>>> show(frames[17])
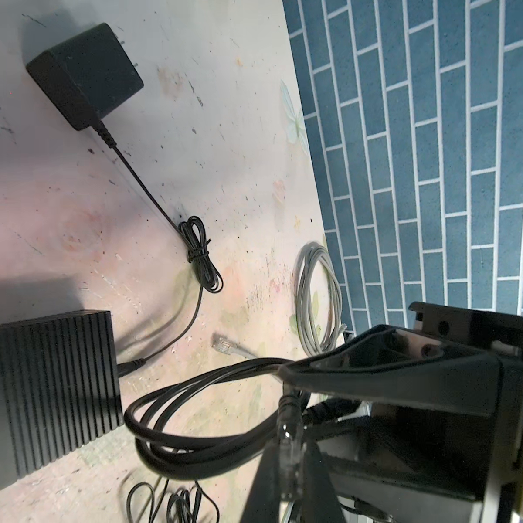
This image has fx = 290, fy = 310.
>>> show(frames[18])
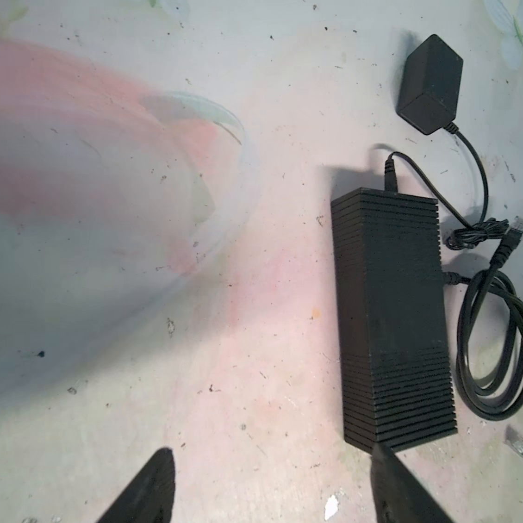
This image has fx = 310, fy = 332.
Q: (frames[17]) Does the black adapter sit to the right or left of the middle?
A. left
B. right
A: A
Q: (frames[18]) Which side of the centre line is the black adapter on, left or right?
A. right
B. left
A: A
